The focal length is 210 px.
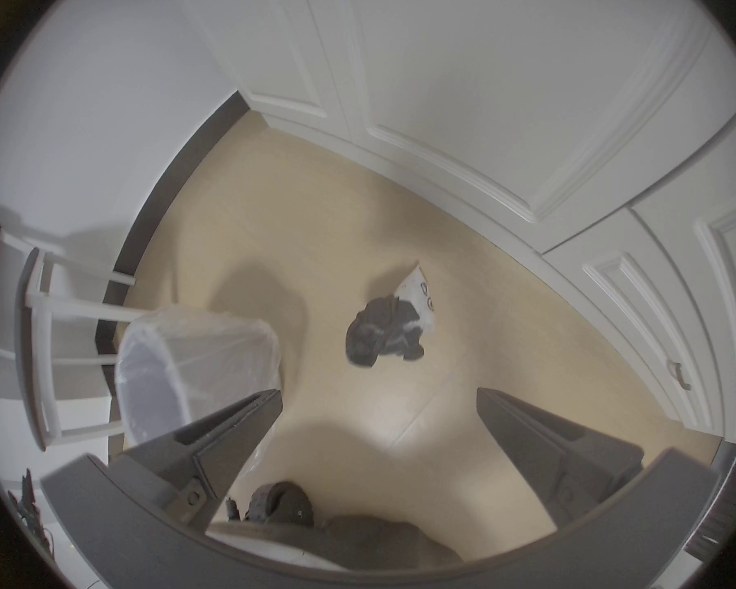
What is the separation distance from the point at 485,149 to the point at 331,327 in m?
0.380

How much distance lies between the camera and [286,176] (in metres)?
0.484

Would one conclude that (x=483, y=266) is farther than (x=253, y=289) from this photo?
No

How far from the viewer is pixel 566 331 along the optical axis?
0.328 m

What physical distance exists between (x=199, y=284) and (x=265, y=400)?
0.576 metres

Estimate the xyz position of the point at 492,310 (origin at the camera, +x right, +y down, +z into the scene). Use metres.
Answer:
(0.236, 0.032, 0.365)

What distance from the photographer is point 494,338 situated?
14.06 inches

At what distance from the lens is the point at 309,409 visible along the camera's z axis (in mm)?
390

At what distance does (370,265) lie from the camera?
41.5cm

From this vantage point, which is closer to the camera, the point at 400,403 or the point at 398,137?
the point at 398,137

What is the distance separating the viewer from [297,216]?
45.9 centimetres

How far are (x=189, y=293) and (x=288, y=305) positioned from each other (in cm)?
33.3

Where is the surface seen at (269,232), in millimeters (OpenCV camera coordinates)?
(-235, -144, 464)

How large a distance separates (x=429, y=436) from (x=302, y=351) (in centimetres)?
30.0

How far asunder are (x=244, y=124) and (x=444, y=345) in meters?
0.940

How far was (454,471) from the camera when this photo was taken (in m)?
0.328

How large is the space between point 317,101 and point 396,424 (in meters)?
0.618

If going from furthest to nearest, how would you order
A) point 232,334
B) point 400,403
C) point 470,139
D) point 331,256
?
point 331,256 → point 400,403 → point 232,334 → point 470,139

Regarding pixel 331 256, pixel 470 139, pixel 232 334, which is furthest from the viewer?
pixel 331 256

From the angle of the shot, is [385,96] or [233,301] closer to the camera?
[385,96]

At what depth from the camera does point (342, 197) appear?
1.470 feet

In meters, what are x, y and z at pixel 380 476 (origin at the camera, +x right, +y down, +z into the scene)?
(0.022, 0.369, 0.348)

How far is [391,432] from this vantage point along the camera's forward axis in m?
0.360
